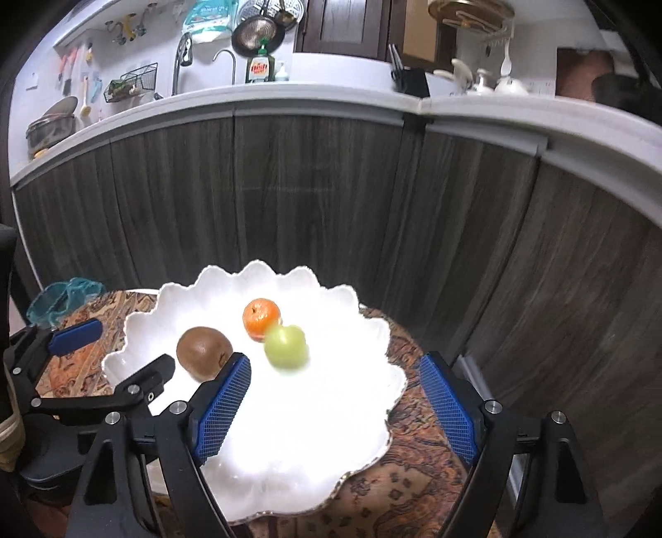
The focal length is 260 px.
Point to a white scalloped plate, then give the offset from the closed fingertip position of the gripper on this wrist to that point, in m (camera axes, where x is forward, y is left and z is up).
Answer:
(331, 414), offset (0.090, 0.004, -0.086)

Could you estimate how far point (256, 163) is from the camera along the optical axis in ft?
1.76

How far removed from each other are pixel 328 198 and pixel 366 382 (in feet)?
1.61

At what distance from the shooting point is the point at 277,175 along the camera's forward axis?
560 millimetres

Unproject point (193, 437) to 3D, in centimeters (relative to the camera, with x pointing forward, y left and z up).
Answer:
(6.1, 4.5, -4.8)

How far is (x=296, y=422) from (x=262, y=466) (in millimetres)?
56

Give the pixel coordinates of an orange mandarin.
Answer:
(262, 318)

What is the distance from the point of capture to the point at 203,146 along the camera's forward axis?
0.49 m

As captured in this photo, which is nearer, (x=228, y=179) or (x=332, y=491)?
(x=332, y=491)

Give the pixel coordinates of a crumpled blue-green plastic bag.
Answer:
[62, 300]

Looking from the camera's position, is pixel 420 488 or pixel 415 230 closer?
pixel 420 488

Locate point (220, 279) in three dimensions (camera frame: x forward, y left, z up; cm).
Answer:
(29.9, 14.3, 0.7)

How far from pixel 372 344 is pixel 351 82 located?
3.555 ft

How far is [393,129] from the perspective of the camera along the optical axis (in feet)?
1.68

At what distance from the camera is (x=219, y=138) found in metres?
0.48

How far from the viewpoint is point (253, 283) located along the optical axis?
311mm

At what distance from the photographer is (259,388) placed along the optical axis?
0.796ft

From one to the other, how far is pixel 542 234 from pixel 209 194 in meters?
0.68

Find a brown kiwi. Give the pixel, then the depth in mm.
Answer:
(204, 348), 216 mm

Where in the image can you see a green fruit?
(286, 346)

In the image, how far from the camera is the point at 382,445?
146 millimetres

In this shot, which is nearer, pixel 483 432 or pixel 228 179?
pixel 483 432
